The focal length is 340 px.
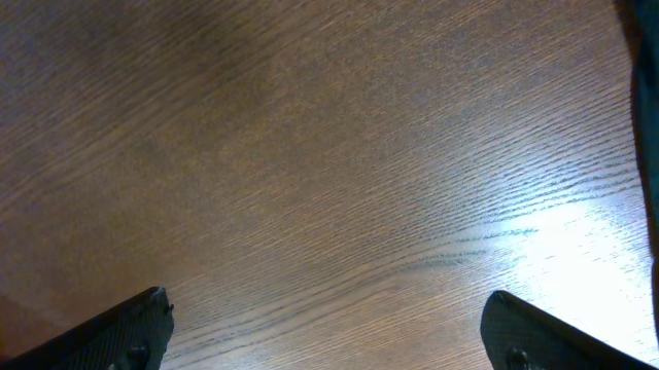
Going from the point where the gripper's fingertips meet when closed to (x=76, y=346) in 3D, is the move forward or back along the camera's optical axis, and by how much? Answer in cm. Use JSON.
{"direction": "back", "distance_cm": 3.4}

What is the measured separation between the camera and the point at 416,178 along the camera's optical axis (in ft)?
0.687

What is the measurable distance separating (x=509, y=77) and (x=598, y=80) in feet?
0.160

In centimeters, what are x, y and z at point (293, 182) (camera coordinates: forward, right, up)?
(21.6, -2.1, 0.1)

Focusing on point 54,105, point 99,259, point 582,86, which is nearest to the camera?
point 582,86

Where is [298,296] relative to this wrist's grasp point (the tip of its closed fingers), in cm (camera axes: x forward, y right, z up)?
(14.6, -2.0, -4.7)

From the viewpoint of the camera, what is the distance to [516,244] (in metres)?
0.216

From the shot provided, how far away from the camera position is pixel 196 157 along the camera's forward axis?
8.54 inches

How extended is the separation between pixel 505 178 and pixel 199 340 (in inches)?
9.88

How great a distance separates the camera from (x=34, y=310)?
26.4 centimetres

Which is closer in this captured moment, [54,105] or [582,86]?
[582,86]

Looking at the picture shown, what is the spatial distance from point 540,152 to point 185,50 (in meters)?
0.221

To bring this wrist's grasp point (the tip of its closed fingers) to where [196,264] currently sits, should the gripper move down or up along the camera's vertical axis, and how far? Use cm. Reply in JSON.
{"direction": "down", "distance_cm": 2.4}

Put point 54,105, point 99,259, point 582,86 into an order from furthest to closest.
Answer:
point 99,259 > point 54,105 > point 582,86

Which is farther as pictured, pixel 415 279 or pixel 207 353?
pixel 207 353

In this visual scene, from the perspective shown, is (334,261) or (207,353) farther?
(207,353)

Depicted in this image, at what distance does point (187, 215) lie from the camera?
0.752 feet

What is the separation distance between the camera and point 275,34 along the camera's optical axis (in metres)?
0.192

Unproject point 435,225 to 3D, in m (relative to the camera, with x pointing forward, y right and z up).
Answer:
(0.217, 0.071, -0.027)

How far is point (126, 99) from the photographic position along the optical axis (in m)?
0.209

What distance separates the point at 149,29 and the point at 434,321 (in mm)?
266

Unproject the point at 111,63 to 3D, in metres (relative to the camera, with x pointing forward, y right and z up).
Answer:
(0.204, -0.132, 0.074)

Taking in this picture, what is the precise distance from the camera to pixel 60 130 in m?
0.219

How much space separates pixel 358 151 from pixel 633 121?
15.8cm

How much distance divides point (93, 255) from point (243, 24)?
0.199 metres

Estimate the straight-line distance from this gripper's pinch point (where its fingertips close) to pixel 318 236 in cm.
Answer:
13.1

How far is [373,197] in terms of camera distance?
215mm
